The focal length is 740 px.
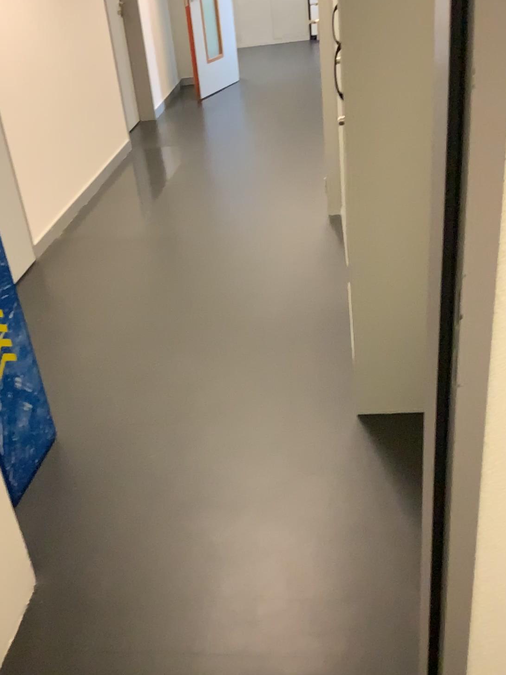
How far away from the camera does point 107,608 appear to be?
1.84 metres

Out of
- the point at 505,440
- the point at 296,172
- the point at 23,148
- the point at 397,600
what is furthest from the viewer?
the point at 296,172

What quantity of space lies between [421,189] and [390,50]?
0.36 meters

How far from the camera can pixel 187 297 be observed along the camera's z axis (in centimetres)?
347

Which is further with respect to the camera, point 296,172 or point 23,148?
point 296,172

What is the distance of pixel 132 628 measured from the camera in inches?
70.0

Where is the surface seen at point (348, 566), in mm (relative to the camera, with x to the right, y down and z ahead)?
(244, 586, 1905)

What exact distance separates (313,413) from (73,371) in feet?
3.35

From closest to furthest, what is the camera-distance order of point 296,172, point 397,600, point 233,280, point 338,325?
1. point 397,600
2. point 338,325
3. point 233,280
4. point 296,172

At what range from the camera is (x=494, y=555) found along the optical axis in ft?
3.38

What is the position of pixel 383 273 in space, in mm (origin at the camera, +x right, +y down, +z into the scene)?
(390, -192, 2259)

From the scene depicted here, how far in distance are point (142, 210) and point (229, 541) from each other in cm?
300

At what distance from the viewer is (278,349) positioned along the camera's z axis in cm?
295

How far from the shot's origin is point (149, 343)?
10.2ft

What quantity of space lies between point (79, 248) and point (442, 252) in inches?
140

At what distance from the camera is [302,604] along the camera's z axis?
1.80 meters

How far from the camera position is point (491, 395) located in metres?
0.91

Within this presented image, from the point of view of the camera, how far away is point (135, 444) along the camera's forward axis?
8.11 ft

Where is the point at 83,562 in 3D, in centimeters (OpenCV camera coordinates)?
(-46, 61, 199)

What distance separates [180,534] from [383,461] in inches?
26.2

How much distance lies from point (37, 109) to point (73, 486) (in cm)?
272
